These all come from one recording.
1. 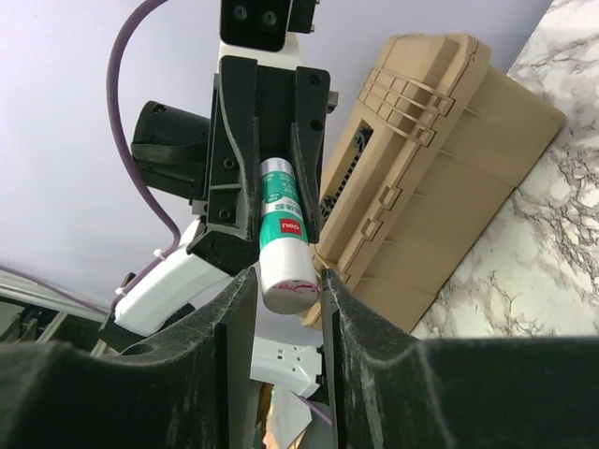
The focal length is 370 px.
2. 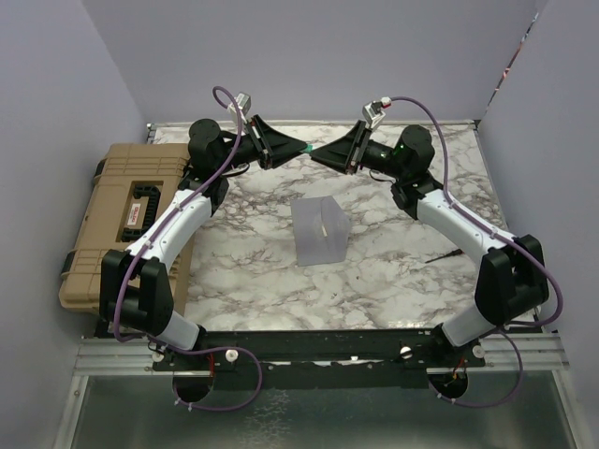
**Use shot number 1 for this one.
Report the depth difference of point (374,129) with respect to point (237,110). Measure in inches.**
11 inches

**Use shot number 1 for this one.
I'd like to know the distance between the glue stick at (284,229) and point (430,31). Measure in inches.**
25 inches

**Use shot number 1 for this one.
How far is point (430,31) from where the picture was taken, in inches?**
25 inches

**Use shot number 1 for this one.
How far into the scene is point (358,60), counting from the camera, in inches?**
25 inches

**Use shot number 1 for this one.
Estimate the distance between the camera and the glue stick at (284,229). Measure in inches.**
5 inches

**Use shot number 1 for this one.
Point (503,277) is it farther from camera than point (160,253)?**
yes

